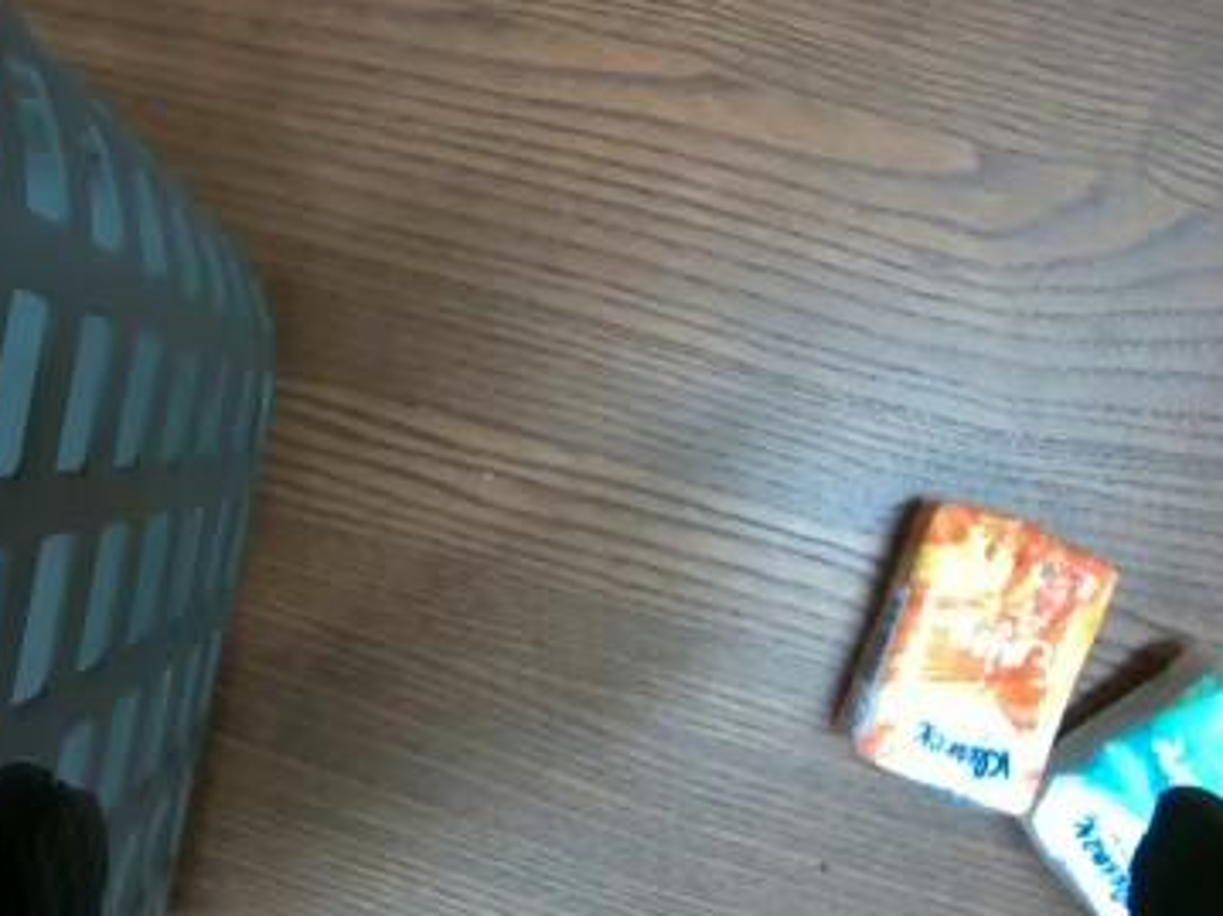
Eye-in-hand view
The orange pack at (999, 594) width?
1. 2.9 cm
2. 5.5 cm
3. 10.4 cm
2.
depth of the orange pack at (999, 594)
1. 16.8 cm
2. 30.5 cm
2.
